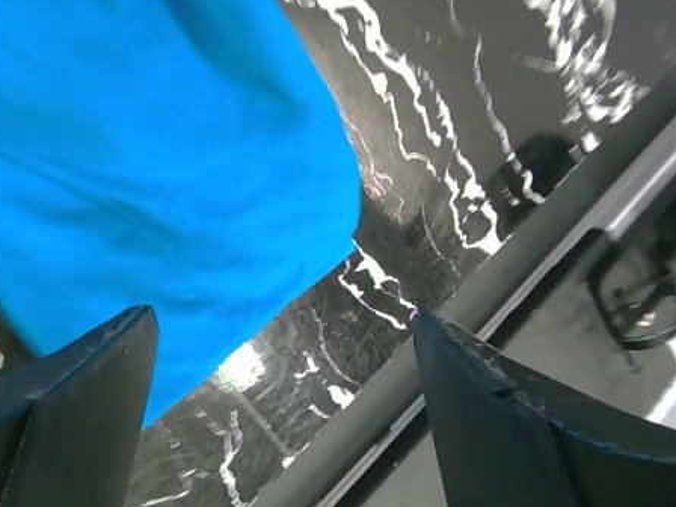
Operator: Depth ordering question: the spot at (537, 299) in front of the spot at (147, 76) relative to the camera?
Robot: No.
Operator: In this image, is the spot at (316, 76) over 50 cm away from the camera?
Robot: No.
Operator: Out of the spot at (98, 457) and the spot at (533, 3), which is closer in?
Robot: The spot at (98, 457) is closest.
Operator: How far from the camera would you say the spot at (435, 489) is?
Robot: Estimated at 28.9 cm.
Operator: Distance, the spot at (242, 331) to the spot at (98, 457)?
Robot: Best guess: 11.8 cm.
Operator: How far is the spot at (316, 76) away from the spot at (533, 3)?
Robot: That's roughly 13.7 cm.
